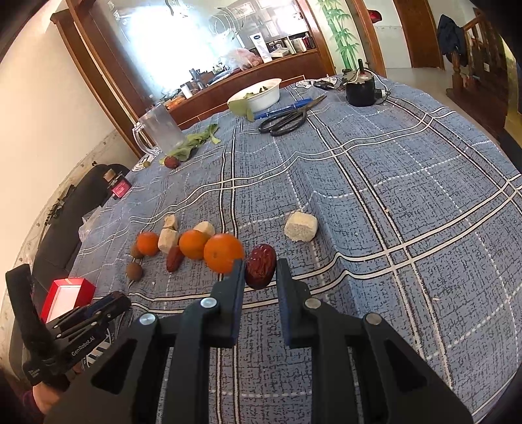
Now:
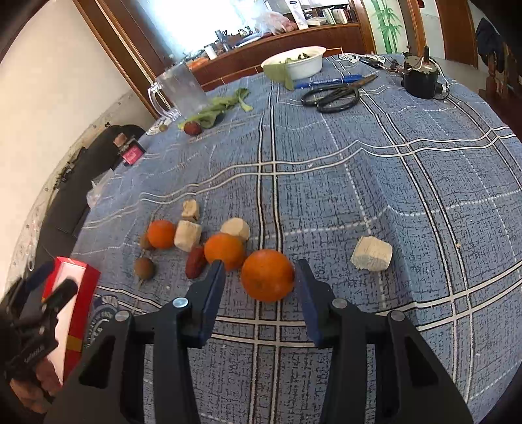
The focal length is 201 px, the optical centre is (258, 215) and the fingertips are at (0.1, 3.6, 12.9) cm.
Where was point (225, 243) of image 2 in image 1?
[193, 235]
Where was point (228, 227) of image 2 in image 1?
[197, 227]
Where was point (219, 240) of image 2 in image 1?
[188, 234]
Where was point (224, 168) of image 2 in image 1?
[196, 189]
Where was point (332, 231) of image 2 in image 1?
[274, 219]
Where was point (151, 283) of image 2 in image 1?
[140, 282]
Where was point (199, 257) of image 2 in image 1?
[176, 252]
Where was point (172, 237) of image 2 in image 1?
[156, 242]
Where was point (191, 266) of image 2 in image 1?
[170, 261]
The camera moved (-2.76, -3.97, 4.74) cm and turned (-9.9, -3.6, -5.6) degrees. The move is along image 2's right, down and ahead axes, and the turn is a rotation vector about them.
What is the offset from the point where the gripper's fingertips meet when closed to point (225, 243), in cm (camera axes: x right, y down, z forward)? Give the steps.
Same point in image 1: (193, 235)
Lens distortion: small
Corrected for the turn = (193, 235) rotated by (9.9, 3.6, 5.6) degrees = (207, 194)
Shift in y = 194 − 243 = -49 px
Pixels from centre = 194 − 215 = -21 px
Depth = (focal length × move down − pixels from centre × move ahead) / shift = (201 × (-3.97) − (-21) × 4.74) / (-49) = (-797.97 − (-99.54)) / (-49) = -698.43 / (-49) = 14.3 cm
Right of the camera = (x − centre x) × depth / focal length = (225 − 258) × 14.3 / 201 = -2.3 cm
Down from the camera = (y − centre y) × depth / focal length = (243 − 215) × 14.3 / 201 = 2.0 cm
From the fingertips = (right, down, depth) − fingertips = (-2.3, 2.0, 14.3) − (0.1, 3.6, 12.9) = (-2.4, -1.6, 1.4) cm
Is that point where the fingertips would close? no
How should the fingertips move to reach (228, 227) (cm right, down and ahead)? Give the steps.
Same point in image 1: (197, 227)
Lens distortion: small
Corrected for the turn = (197, 227) rotated by (9.9, 3.6, 5.6) degrees = (211, 187)
Shift in y = 187 − 227 = -40 px
Pixels from centre = 187 − 215 = -28 px
Depth = (focal length × move down − pixels from centre × move ahead) / shift = (201 × (-3.97) − (-28) × 4.74) / (-40) = (-797.97 − (-132.72)) / (-40) = -665.25 / (-40) = 16.6 cm
Right of the camera = (x − centre x) × depth / focal length = (228 − 258) × 16.6 / 201 = -2.5 cm
Down from the camera = (y − centre y) × depth / focal length = (227 − 215) × 16.6 / 201 = 1.0 cm
From the fingertips = (right, down, depth) − fingertips = (-2.5, 1.0, 16.6) − (0.1, 3.6, 12.9) = (-2.6, -2.6, 3.7) cm
Is that point where the fingertips would close? no
